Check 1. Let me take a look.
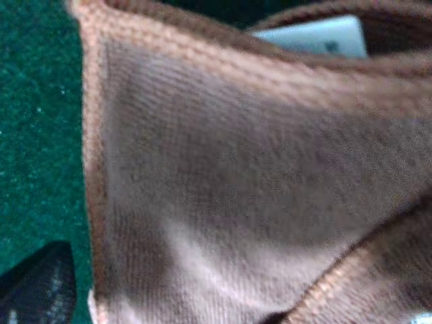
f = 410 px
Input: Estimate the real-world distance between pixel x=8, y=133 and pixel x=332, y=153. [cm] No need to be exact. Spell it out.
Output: Eleven centimetres
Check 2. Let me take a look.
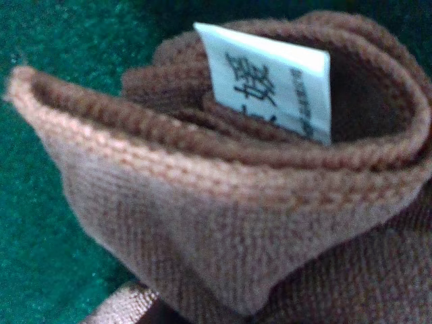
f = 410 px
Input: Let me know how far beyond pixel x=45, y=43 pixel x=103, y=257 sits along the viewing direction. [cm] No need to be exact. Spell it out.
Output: Five centimetres
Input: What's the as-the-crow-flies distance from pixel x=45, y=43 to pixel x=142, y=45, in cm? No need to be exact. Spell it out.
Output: Three centimetres
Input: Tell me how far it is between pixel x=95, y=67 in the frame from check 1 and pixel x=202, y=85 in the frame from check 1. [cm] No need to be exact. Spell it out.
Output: Three centimetres
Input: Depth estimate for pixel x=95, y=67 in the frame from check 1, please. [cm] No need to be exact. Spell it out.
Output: Nine centimetres
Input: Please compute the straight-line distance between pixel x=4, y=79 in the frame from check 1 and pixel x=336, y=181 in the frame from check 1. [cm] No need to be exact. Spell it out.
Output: Eleven centimetres
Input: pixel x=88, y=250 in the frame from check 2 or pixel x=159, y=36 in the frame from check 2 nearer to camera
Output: Pixel x=159, y=36 in the frame from check 2
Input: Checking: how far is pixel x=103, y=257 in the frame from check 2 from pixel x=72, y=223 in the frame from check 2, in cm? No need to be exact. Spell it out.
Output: Two centimetres
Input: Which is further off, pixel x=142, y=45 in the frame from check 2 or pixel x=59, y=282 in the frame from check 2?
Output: Pixel x=59, y=282 in the frame from check 2
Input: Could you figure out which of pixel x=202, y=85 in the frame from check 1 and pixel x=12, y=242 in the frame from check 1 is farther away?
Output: Pixel x=12, y=242 in the frame from check 1
